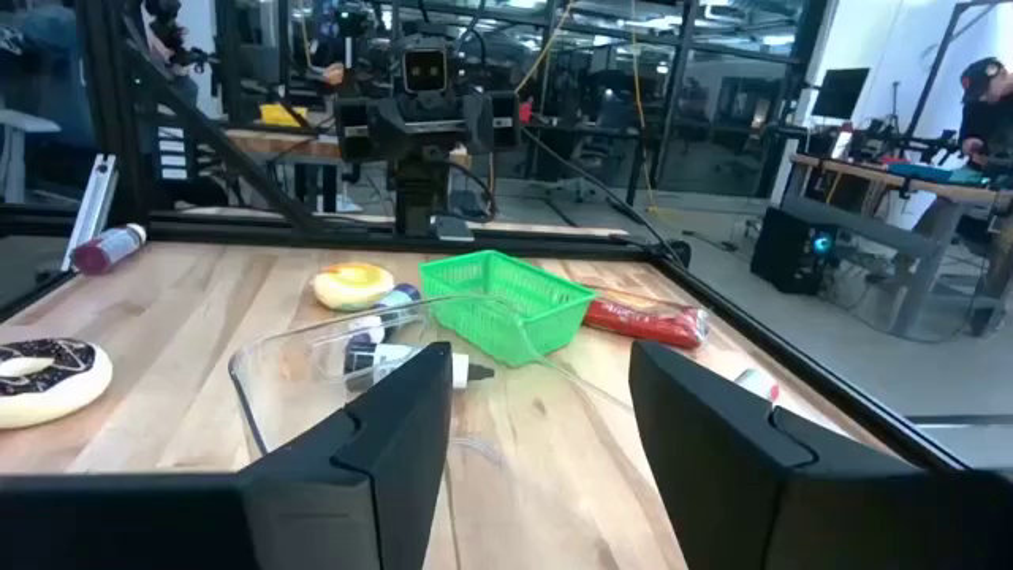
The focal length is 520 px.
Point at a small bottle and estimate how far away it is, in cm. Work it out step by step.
Position in the image: (117, 243)
Edge pixels: (78, 267), (142, 230)
Apparent size = sqrt((142 - 78)**2 + (267 - 230)**2) = 74 px
Real size ~ 8.4 cm
Depth = focal length * real size / apparent size = 520 * 8.4 / 74 = 59.0 cm
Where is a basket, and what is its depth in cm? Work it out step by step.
Position in the image: (523, 290)
Edge pixels: (421, 274), (572, 336)
Apparent size = sqrt((572 - 421)**2 + (336 - 274)**2) = 163 px
Real size ~ 15.7 cm
Depth = focal length * real size / apparent size = 520 * 15.7 / 163 = 50.1 cm
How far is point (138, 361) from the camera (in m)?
0.41
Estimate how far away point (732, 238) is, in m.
4.21
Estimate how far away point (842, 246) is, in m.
3.27
